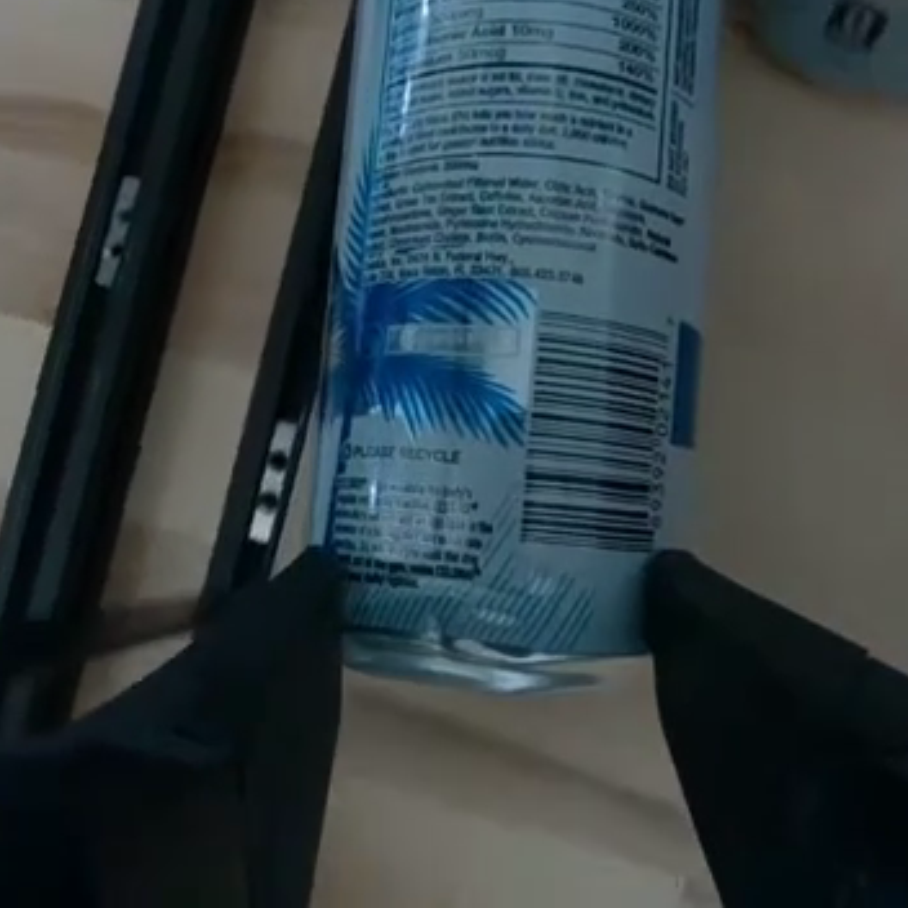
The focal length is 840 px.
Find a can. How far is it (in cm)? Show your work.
Position in the image: (519, 236)
Endpoints: (328, 319), (699, 340)
Apparent size = √((699 − 328)² + (340 − 319)²) = 372 px
Actual size ≈ 5.0 cm
Distance = focal length × actual size ÷ apparent size = 840 × 5.0 ÷ 372 = 11.3 cm
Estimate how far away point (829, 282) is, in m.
0.135
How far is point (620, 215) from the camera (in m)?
0.107
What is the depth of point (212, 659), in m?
0.072
